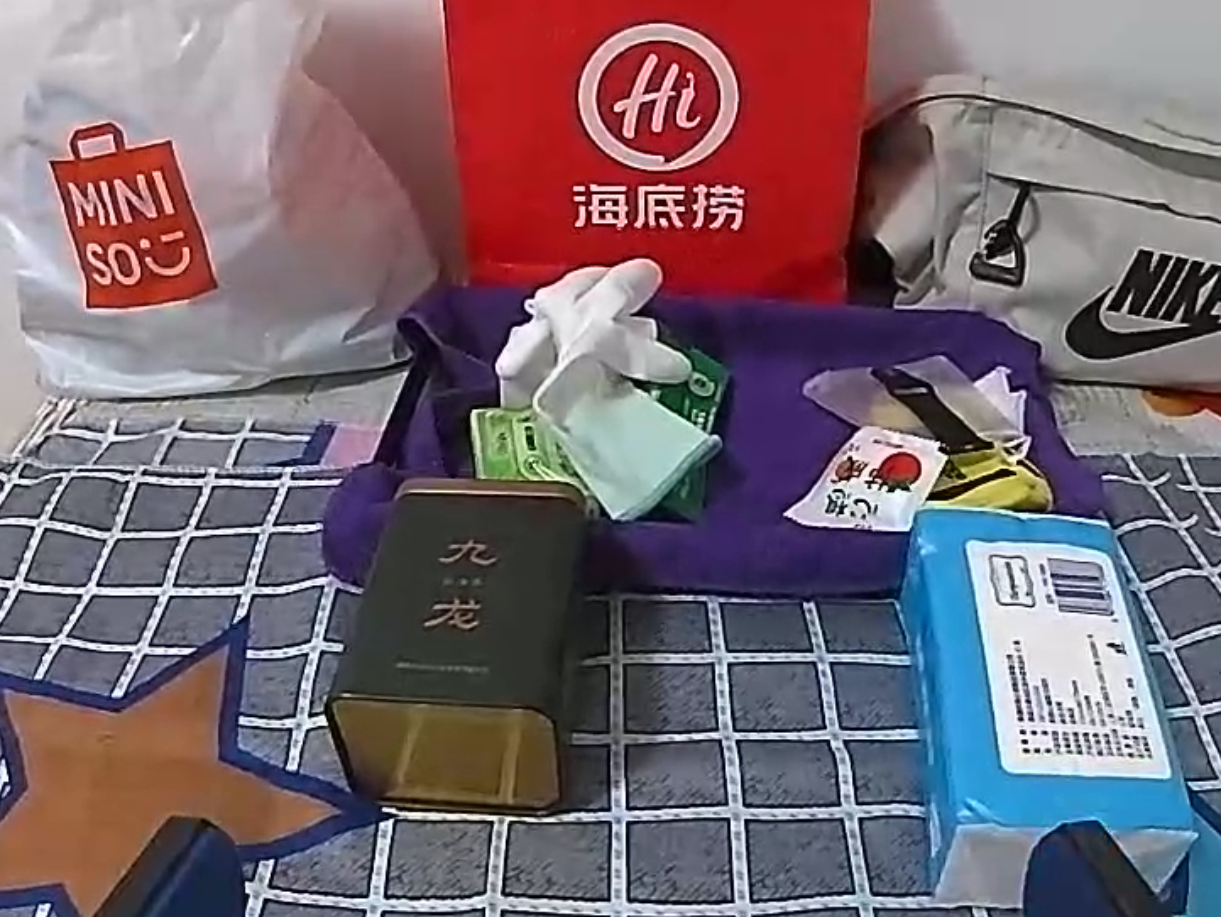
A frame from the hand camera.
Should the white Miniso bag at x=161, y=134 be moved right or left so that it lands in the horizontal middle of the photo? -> right
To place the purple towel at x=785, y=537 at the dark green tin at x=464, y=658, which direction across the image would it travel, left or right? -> left
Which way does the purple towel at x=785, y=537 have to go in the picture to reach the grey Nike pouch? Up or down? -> up
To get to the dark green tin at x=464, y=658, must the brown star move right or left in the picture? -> right
